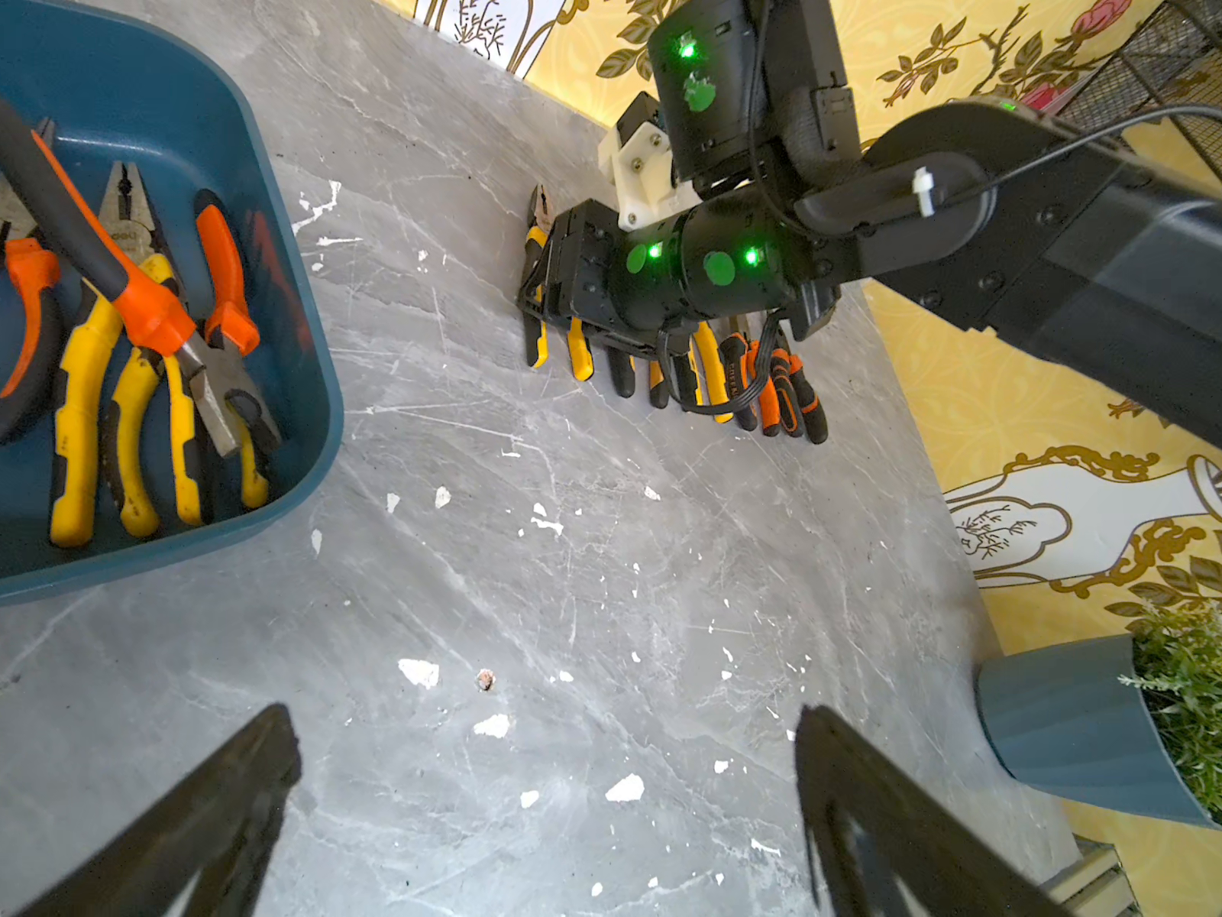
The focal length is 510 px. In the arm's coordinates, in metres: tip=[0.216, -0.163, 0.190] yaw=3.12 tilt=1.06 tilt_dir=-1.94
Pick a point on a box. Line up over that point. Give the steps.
Box: pixel (143, 80)
Where the gripper would land: (338, 735)
Error right in the image ≈ -0.153 m
Error up in the image ≈ 0.274 m
Image right, in the arm's axes = (cos(yaw), sin(yaw)) = (cos(3.12), sin(3.12)) = (-1.000, 0.022)
Image up, in the arm's axes = (-sin(yaw), cos(yaw)) = (-0.022, -1.000)
Move = error right * image right + error up * image up = -0.153 * (-1.000, 0.022) + 0.274 * (-0.022, -1.000) = (0.147, -0.277) m
New position = tip + move = (0.216, -0.163) + (0.147, -0.277) = (0.363, -0.440) m
Distance to move = sqrt(0.147^2 + (-0.277)^2) = 0.314 m
Already lined up (within 0.02 m)? 0.314 >= 0.02, so no
